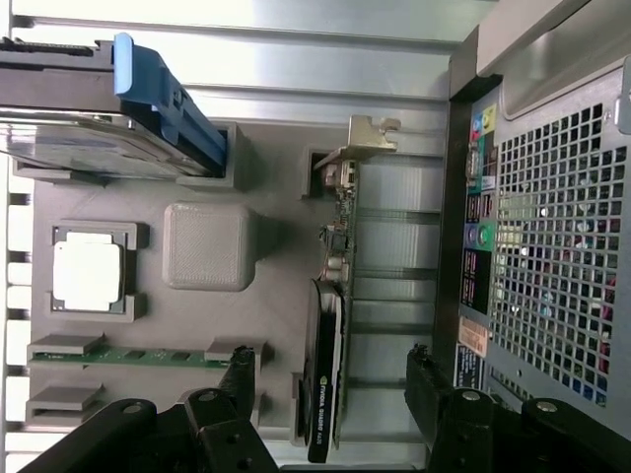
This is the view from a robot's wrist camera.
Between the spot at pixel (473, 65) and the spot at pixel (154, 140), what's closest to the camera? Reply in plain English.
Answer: The spot at pixel (154, 140) is nearer the lens.
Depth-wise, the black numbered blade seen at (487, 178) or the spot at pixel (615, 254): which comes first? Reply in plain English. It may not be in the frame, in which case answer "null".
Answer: null
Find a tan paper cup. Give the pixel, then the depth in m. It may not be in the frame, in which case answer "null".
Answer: null
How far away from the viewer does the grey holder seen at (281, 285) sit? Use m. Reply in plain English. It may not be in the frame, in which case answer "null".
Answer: 0.266 m from the camera.
